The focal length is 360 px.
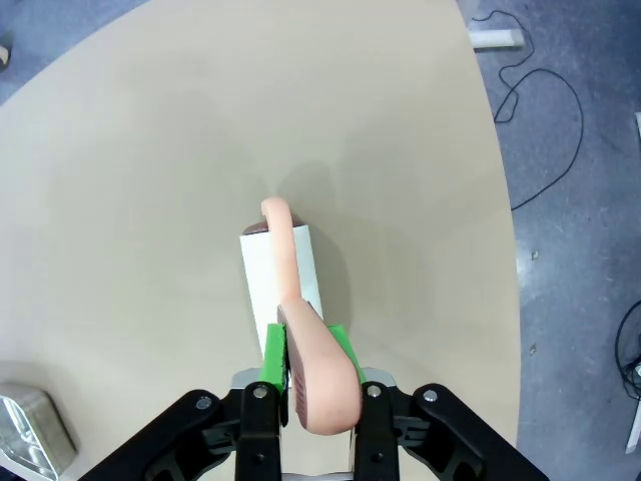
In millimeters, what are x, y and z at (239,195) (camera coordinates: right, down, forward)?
(-56, -36, 245)

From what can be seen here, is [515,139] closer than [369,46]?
No

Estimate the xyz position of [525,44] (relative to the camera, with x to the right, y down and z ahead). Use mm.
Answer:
(518, -515, 715)

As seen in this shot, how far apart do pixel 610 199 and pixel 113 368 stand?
42.72 inches

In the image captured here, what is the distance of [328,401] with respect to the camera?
0.098m

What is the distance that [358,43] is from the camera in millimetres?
210

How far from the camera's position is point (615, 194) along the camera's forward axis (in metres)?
0.726

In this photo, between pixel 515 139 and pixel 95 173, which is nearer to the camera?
pixel 95 173

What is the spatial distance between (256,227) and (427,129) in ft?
0.405

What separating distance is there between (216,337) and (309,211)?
12.4 centimetres

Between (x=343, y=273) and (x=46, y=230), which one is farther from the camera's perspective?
(x=46, y=230)

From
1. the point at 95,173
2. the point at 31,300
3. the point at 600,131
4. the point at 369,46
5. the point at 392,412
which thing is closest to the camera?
the point at 392,412

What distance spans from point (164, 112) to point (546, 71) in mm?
899

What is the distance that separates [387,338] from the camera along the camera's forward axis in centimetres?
24.5

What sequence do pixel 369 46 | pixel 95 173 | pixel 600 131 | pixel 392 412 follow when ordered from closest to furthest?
pixel 392 412 → pixel 369 46 → pixel 95 173 → pixel 600 131

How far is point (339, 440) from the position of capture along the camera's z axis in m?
0.271

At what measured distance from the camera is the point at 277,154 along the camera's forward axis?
0.234 m

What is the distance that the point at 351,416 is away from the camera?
9.8 centimetres

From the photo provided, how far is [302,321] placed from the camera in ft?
0.436

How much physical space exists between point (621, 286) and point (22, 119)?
1.281 m

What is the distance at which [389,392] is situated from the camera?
0.101 meters

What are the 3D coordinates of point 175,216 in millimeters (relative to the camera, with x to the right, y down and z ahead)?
(-110, -23, 258)

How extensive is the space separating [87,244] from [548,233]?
3.053 ft
